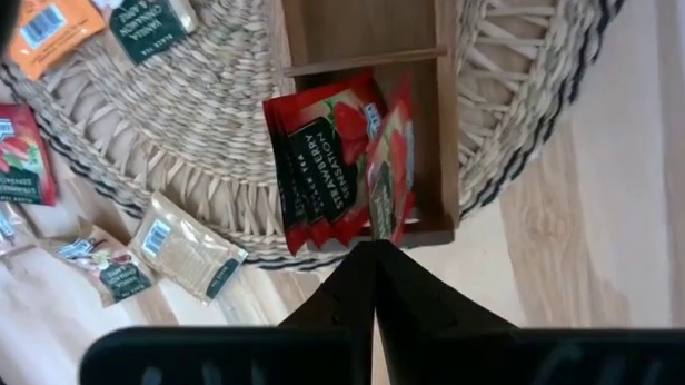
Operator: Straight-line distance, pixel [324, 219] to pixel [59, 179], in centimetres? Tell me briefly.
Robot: Best guess: 22.9 cm.
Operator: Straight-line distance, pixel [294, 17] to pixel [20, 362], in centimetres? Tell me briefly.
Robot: Best guess: 41.5 cm.
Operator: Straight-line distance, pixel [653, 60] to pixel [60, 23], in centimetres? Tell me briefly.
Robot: Best guess: 32.9 cm.
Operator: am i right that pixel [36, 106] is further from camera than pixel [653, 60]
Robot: yes
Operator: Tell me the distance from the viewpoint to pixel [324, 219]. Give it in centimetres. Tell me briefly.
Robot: 15.9 cm from the camera.
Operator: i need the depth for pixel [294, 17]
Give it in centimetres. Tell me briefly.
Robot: Approximately 17.0 cm.
